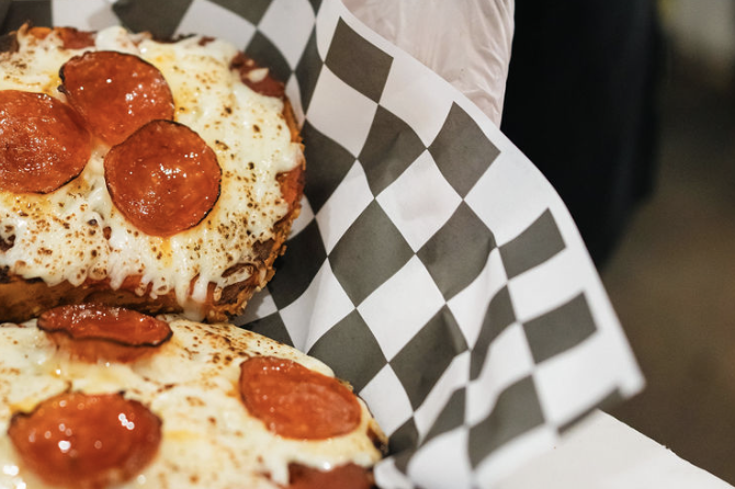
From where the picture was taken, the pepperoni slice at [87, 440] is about 39.4 cm away.
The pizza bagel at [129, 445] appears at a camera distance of 39.5 cm.
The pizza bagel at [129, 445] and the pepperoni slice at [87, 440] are 1.1 cm apart.
